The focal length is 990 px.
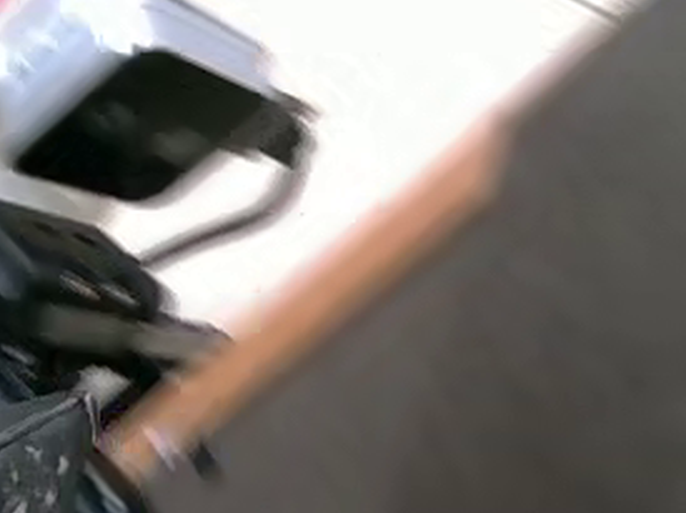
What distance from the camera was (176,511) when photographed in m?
0.133

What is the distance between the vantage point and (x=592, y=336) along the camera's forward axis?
0.349 feet

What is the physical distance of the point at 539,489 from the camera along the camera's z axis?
105 millimetres

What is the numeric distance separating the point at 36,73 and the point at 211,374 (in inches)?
2.85

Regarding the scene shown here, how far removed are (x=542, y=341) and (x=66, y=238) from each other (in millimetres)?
115

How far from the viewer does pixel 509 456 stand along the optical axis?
108 mm

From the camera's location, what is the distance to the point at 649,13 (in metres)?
0.113

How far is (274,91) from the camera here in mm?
200

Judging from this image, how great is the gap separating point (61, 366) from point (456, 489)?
0.099 meters

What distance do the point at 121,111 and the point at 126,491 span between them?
0.078 metres

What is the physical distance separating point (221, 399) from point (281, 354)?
0.011 m

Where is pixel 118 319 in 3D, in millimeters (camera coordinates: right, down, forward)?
(-43, 12, 189)

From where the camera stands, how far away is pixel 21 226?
190mm

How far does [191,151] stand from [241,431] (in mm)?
84

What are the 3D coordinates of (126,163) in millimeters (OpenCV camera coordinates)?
(-43, -18, 200)

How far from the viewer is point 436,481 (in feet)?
0.372

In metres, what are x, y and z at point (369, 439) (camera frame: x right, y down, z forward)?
(0.003, 0.023, 0.121)

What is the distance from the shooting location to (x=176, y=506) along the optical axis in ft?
0.439
